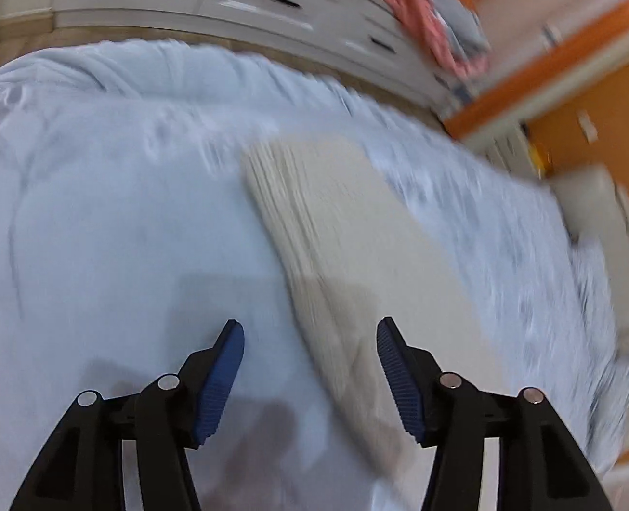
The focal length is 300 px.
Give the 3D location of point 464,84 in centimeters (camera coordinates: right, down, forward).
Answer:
(78.4, -87.9, 120.1)

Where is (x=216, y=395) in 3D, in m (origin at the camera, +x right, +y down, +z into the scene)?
(-0.030, 0.043, 0.080)

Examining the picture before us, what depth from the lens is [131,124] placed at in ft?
0.45

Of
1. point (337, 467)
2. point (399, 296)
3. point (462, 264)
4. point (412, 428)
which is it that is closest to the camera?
point (412, 428)

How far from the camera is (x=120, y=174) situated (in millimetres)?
127

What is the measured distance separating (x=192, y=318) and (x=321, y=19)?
1.04 metres

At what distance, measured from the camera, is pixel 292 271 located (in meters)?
0.16

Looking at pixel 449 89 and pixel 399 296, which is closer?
pixel 399 296

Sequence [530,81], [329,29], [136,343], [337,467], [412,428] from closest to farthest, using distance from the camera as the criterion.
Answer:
[412,428], [136,343], [337,467], [329,29], [530,81]

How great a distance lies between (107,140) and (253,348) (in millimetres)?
140

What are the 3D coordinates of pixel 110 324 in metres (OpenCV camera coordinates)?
(-0.090, 0.031, 0.106)

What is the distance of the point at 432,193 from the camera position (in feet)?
0.97

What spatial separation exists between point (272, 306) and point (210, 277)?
0.04m

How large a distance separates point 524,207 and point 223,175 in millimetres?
698

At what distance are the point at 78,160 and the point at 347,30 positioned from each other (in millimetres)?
1064

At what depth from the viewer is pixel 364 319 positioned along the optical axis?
6.49 inches

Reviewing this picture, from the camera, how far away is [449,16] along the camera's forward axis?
33.86 inches

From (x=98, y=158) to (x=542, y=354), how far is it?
647 mm

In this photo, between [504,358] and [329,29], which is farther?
[329,29]

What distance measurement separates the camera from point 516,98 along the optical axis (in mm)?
1122

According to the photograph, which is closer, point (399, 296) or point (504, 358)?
point (399, 296)

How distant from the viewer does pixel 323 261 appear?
167 mm

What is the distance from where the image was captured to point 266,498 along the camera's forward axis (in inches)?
4.49
